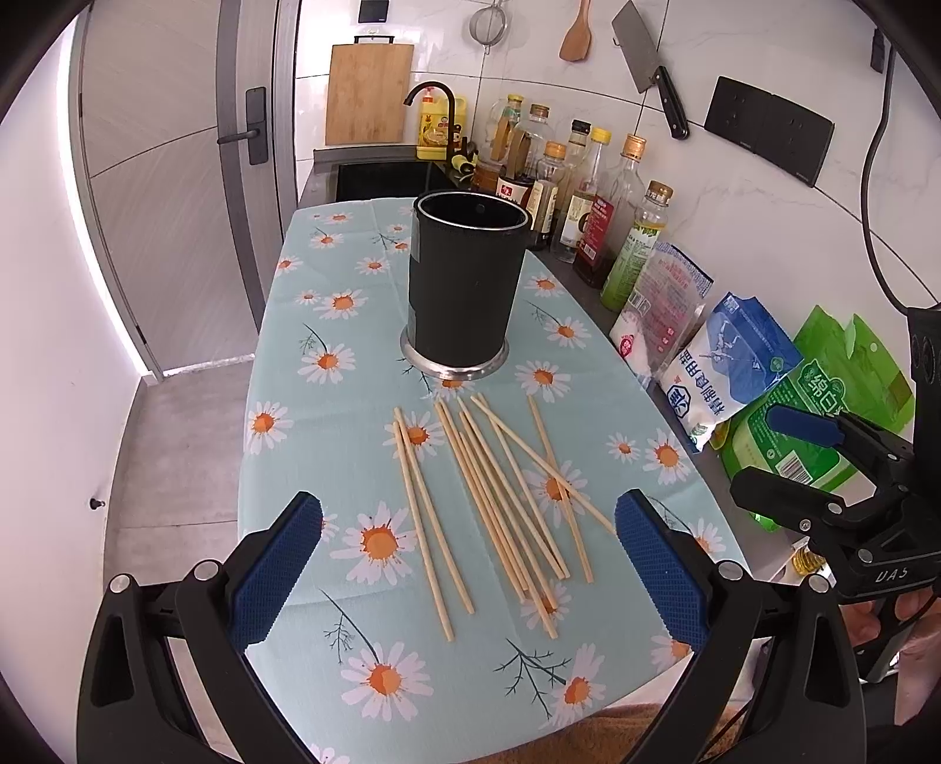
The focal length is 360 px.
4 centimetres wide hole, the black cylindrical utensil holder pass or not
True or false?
False

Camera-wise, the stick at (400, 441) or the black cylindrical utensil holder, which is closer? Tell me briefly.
The black cylindrical utensil holder, it seems.

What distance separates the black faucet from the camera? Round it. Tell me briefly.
The camera is 72 centimetres from the black faucet.

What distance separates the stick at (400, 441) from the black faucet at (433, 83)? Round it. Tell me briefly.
The distance is about 99 centimetres.

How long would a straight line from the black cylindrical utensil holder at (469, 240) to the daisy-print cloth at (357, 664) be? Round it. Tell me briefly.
Close to 32 centimetres.

